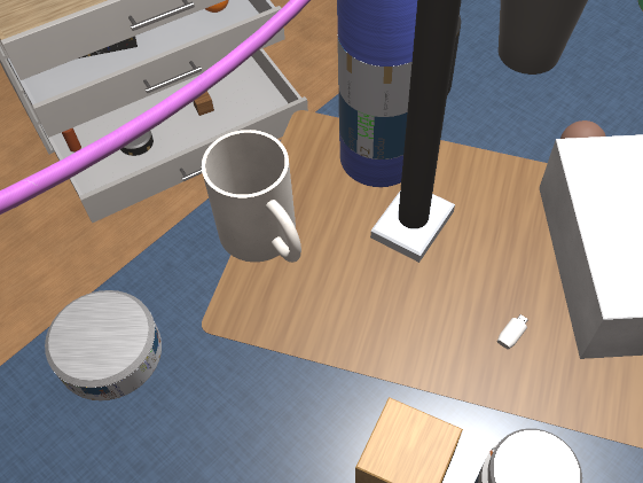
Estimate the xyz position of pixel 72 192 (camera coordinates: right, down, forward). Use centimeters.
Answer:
(-59.6, -11.7, 188.4)

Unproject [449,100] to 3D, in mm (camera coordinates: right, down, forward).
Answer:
(130, -142, 783)

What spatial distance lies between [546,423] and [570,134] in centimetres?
27.1

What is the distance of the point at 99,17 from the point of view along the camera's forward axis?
1.50m

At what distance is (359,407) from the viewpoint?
0.60 metres

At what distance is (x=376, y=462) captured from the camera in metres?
0.52

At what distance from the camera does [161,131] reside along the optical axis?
1.97 meters

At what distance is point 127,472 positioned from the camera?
1.905ft

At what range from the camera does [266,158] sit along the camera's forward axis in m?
0.66

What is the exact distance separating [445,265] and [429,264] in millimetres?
14

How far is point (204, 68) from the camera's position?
1.78 m

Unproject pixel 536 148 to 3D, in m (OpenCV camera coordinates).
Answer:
(0.209, -0.090, 0.744)

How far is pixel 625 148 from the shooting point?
0.65 meters

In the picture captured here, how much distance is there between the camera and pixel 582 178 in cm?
63.3
